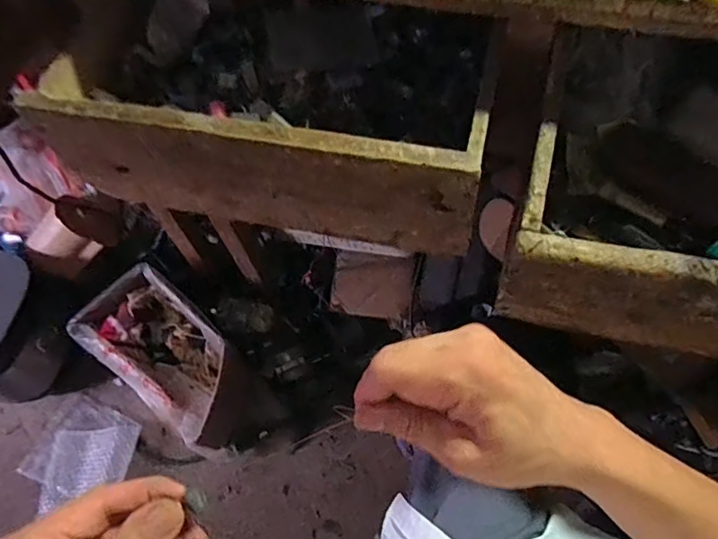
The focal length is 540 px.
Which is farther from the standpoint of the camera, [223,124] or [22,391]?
[22,391]

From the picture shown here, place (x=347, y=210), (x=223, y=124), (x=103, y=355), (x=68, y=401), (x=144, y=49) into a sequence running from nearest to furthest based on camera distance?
(x=223, y=124)
(x=347, y=210)
(x=144, y=49)
(x=103, y=355)
(x=68, y=401)

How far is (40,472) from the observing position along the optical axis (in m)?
1.06

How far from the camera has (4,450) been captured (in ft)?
3.61

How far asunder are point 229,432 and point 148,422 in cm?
22.4

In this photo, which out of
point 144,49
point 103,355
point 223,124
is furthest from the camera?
point 103,355

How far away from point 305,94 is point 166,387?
0.66m

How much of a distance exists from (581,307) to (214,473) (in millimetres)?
850

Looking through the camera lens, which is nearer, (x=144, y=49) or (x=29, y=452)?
(x=144, y=49)

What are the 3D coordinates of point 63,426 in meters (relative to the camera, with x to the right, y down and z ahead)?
(-0.616, 0.333, 1.108)

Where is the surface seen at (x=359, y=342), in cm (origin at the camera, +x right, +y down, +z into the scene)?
(0.2, 15.7, 111.4)

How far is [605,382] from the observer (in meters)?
1.04

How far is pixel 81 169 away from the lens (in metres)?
0.53

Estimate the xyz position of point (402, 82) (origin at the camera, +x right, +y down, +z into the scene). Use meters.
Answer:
(0.042, -0.176, 0.529)

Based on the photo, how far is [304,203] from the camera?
1.635ft

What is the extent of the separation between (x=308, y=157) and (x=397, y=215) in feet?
0.31

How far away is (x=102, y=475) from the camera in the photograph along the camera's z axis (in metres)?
1.03

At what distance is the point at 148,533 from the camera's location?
24.8 cm

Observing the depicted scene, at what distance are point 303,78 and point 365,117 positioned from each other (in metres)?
0.07

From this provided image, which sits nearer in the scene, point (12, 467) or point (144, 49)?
point (144, 49)

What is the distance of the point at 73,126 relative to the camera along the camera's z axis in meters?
0.48

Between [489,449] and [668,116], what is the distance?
0.40m

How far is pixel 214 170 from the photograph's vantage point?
0.49 m
